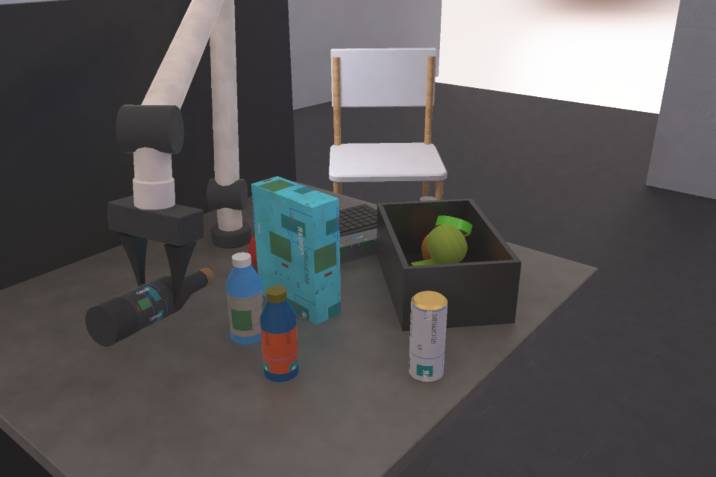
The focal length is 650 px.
Q: What's the z-distance of the can at pixel (427, 336) from the camera in cm?
A: 95.4
Q: Looking at this photo, what's the depth of the box at pixel (298, 245) in cm?
A: 111.1
Q: The bottle at pixel (141, 307) to the can at pixel (427, 336), how far in cm?
A: 41.6
Q: Determine whether the bottle at pixel (141, 307) is positioned at a distance of less than 150 cm from the camera.
A: yes
